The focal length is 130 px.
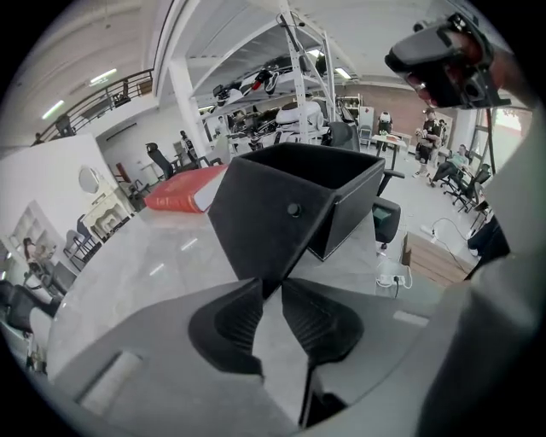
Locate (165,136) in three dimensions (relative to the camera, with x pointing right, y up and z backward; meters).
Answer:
(-4.154, 3.105, -3.684)

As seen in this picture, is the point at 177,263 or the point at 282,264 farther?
the point at 177,263

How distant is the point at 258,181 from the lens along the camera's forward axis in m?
0.150

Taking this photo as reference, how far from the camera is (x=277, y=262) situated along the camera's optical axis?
4.49 inches

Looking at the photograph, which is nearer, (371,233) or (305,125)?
(371,233)

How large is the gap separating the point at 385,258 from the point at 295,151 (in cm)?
108.6

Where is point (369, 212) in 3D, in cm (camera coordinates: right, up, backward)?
(17.1, 0.5, -19.3)

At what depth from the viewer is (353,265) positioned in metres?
0.138

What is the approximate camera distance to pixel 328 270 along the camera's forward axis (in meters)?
0.140

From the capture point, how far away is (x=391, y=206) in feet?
1.846

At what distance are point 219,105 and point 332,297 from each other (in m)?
1.622

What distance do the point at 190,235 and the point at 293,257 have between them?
210 mm

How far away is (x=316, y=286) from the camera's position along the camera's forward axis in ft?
0.263

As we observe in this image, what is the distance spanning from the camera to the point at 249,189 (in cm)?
15.9

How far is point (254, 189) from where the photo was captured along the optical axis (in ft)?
0.499

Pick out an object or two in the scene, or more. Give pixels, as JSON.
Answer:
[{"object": "box", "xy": [341, 184]}, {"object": "power strip", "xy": [392, 277]}]

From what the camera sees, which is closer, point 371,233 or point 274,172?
point 274,172

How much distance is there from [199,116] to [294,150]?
2.561m
